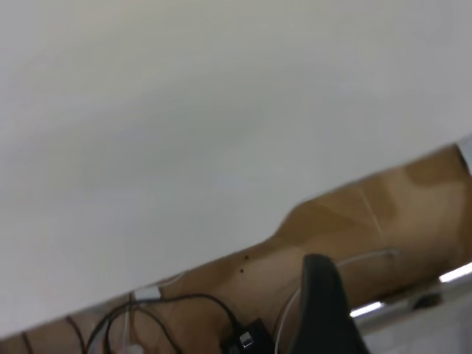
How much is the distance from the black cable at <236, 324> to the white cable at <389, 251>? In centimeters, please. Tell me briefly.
44.5 cm or so.
